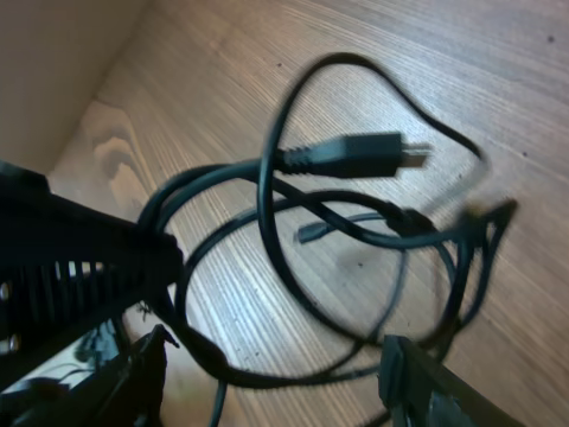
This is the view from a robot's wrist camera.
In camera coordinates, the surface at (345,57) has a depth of 0.401 meters.
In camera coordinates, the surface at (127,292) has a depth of 0.146 meters.
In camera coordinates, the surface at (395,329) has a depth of 0.316 meters.
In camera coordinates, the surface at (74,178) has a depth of 0.712 meters.
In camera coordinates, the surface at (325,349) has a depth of 0.349 meters.
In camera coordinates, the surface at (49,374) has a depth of 0.528 meters.
